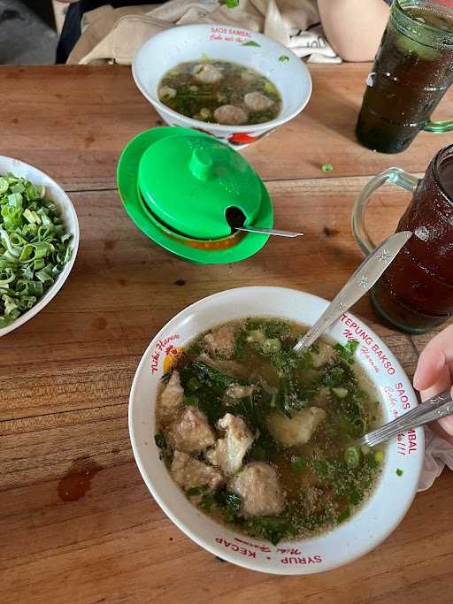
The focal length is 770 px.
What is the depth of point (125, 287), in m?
0.535
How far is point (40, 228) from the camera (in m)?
0.511
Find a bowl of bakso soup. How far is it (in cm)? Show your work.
Position in the image: (272, 432)
Endpoints: (161, 332), (387, 536)
Apparent size = √((387 - 161)² + (536 - 332)²) = 304 px
Actual size ≈ 17.9 cm
Distance from the camera = focal length × actual size / apparent size = 770 × 17.9 / 304 = 45.3 cm
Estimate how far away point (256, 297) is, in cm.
49.3
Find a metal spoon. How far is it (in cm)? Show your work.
Position in the image: (356, 286)
Endpoints: (296, 352), (406, 231)
Apparent size = √((406 - 296)² + (352 - 231)²) = 164 px
Actual size ≈ 10.1 cm
Distance from the camera = focal length × actual size / apparent size = 770 × 10.1 / 164 = 47.4 cm
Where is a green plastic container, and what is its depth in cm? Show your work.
Position in the image: (193, 194)
Endpoints: (124, 149), (264, 242)
Apparent size = √((264 - 124)² + (242 - 149)²) = 168 px
Actual size ≈ 11.7 cm
Distance from the camera = focal length × actual size / apparent size = 770 × 11.7 / 168 = 53.6 cm
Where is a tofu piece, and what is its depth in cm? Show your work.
Position in the image: (295, 425)
Endpoints: (271, 432), (325, 416)
Apparent size = √((325 - 271)² + (432 - 416)²) = 56 px
Actual size ≈ 3.4 cm
Distance from the camera = focal length × actual size / apparent size = 770 × 3.4 / 56 = 46.8 cm
